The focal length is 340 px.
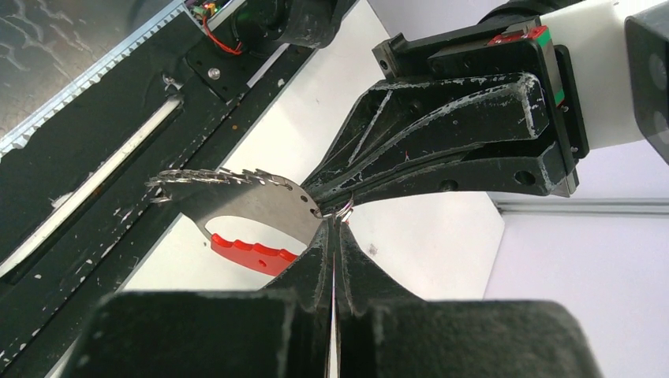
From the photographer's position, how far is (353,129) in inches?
7.57

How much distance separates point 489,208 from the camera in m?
0.88

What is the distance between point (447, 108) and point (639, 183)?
0.83 metres

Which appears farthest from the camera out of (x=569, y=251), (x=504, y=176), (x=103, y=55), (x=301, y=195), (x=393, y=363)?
(x=569, y=251)

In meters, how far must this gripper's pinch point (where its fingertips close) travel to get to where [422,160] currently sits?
0.05

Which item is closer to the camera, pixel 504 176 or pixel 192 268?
pixel 504 176

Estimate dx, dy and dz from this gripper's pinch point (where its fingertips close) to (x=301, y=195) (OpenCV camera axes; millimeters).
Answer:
(-16, -14, 23)

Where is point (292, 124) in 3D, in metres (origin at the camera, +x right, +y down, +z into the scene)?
(-0.066, -0.095, 0.498)

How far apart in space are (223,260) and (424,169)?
0.34 m

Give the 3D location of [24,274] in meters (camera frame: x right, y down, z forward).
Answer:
(-0.280, 0.077, 0.302)

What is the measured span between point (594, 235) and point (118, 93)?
0.95 meters

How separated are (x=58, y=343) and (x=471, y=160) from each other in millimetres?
399

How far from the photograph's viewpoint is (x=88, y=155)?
332 millimetres

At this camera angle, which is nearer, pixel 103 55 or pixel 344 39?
pixel 103 55

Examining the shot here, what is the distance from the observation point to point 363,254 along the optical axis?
10.3 centimetres

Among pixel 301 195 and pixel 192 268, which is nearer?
pixel 301 195

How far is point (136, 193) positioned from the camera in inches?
14.19

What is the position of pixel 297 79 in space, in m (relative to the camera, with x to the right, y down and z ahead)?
(-0.060, -0.164, 0.506)

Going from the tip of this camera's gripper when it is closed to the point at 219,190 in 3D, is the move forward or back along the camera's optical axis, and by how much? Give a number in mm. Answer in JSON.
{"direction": "forward", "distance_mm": 52}

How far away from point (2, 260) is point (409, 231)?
56.8 cm

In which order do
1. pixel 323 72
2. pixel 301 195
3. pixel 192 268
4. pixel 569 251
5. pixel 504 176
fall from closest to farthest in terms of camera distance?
pixel 504 176, pixel 301 195, pixel 192 268, pixel 323 72, pixel 569 251

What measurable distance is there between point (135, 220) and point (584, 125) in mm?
394

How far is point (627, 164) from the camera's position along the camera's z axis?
688mm

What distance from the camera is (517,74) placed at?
0.397ft

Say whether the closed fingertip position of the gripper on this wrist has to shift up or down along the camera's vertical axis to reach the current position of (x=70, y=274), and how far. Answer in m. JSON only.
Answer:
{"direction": "down", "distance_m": 0.065}

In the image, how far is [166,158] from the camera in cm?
38.1

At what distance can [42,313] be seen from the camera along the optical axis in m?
0.31
